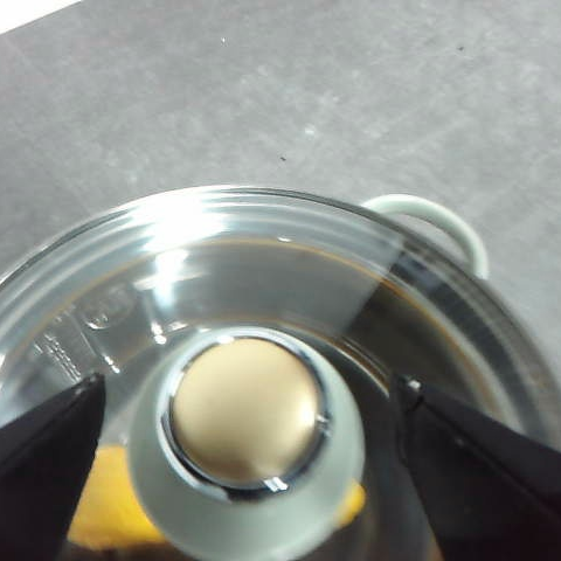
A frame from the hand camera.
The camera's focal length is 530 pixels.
Q: what's the in-plane offset to the yellow blob @ (111, 520) from the tool tip's line
[inches]
A: 2.2 in left / 4.0 in down.
Q: How far is the lid @ (175, 265) laterally from where the fingertips are in inches?
A: 1.3 in left.
Q: If the gripper moves 10 in in the direction it points, is it still short of the lid @ (175, 265), or not? (Y/N)
A: N.
Q: What's the spacing between the jaw tips and the gold-topped knob in inches?
A: 0.4 in.
